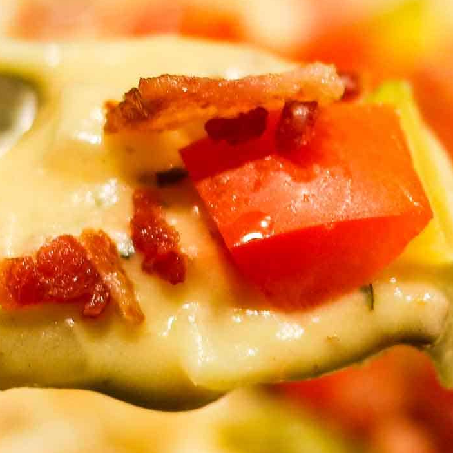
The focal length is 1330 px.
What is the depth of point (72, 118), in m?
0.11
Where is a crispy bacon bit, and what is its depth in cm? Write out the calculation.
Pixel: (218, 97)
Opposite edges: (107, 113), (339, 80)
Size in the image = √((339 − 107)² + (113 − 80)²) = 234 px
Physical size ≈ 1.8 cm
Depth = focal length × physical size / size in the image = 1330 × 1.8 / 234 = 10.2 cm
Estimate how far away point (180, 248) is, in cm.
10.4
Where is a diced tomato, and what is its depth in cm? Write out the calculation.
Pixel: (312, 203)
Opposite edges: (213, 217), (419, 187)
Size in the image = √((419 − 213)² + (217 − 187)²) = 208 px
Physical size ≈ 1.6 cm
Depth = focal length × physical size / size in the image = 1330 × 1.6 / 208 = 10.2 cm
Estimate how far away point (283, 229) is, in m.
0.10
